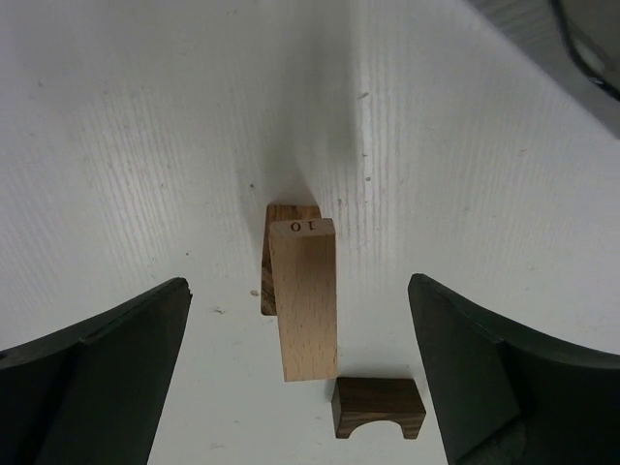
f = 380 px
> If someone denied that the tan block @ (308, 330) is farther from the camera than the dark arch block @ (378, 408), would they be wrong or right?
right
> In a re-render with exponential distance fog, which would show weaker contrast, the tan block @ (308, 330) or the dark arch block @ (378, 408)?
the dark arch block
